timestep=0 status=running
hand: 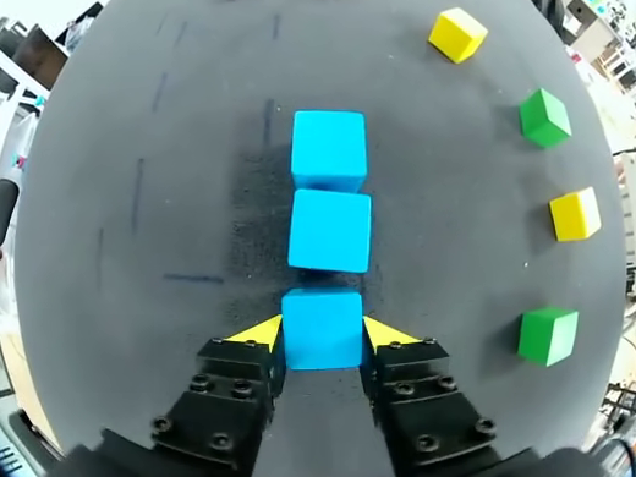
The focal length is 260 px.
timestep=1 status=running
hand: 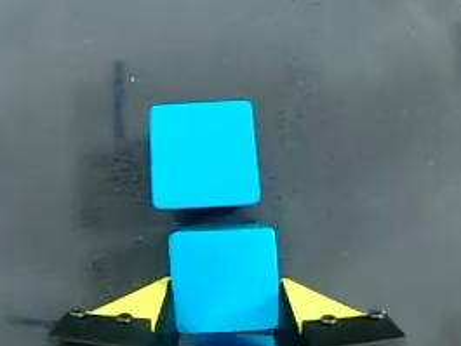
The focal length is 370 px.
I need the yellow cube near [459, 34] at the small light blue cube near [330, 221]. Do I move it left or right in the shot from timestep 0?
left
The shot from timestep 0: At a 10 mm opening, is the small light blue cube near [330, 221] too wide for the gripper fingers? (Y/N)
Y
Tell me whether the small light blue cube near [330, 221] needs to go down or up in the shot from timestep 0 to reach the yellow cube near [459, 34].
up
